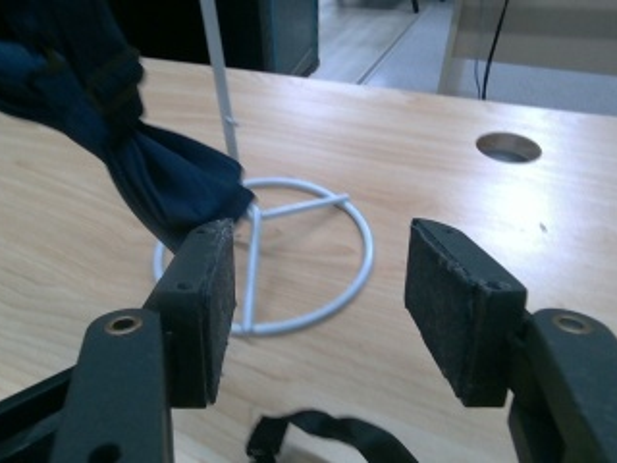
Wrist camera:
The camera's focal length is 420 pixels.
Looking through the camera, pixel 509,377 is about 7.2 centimetres away.
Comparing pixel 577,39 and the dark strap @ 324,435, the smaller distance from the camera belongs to the dark strap @ 324,435.
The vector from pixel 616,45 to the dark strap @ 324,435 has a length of 150.1 centimetres.
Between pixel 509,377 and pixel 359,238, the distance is 20.1 centimetres.
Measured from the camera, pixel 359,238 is 27.2 centimetres away.
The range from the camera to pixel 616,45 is 122.2 centimetres.
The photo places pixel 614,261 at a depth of 25.5 centimetres.
